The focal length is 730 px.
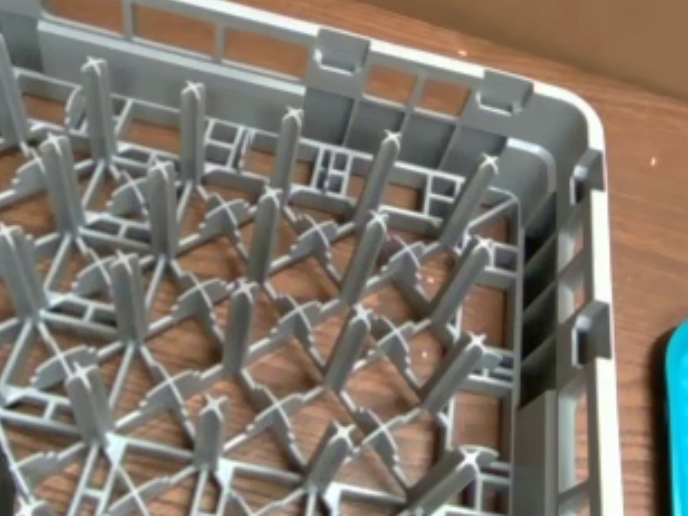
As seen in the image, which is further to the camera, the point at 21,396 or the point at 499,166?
the point at 499,166

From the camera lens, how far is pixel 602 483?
29.1 centimetres

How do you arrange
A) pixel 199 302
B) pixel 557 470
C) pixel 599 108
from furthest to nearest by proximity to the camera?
1. pixel 599 108
2. pixel 199 302
3. pixel 557 470

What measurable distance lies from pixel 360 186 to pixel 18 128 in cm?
20.4

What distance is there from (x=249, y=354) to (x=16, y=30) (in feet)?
0.786

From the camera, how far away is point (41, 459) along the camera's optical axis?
34.1 centimetres

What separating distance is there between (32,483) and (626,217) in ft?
1.317

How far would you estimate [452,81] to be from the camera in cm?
40.6

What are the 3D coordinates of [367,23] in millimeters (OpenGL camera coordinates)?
(19, 185, -564)

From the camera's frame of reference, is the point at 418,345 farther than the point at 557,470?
Yes

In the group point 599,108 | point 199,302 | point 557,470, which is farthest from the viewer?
point 599,108

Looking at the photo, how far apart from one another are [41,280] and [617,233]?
1.203ft

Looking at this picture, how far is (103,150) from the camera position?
423 mm

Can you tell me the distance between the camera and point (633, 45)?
21.63 inches

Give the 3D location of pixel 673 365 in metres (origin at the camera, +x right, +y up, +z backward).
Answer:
(0.198, -0.064, -0.433)

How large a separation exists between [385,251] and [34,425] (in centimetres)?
21.1

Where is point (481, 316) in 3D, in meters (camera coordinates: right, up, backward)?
(0.082, -0.034, -0.435)

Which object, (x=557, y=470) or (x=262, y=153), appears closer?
(x=557, y=470)

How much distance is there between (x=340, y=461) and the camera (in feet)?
1.045

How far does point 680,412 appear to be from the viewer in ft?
1.397

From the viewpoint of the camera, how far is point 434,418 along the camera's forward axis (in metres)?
0.388

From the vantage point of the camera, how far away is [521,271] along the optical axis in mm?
439

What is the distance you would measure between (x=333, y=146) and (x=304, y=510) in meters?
0.221
